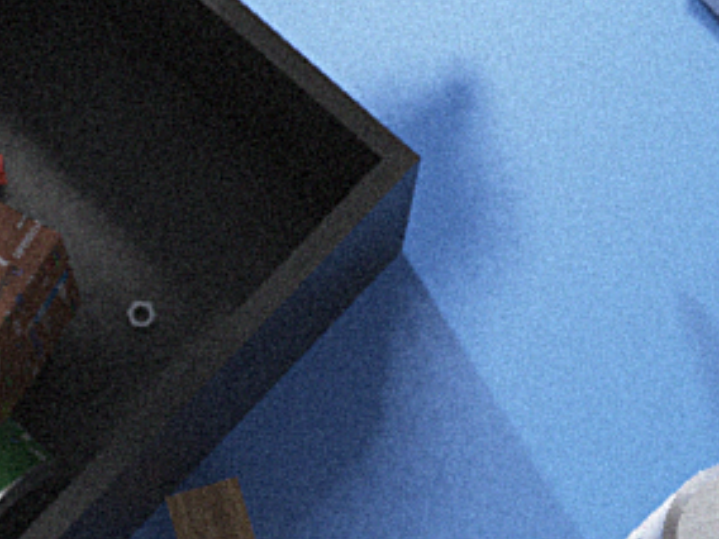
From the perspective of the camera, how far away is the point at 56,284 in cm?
78.2

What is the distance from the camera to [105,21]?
2.958 ft

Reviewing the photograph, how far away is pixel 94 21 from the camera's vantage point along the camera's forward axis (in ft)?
2.96

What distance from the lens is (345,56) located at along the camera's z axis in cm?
90.5

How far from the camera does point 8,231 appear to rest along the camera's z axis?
0.76 metres

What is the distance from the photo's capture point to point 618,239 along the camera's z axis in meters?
0.89

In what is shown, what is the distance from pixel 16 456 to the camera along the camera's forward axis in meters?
0.79

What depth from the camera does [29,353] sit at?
791 millimetres
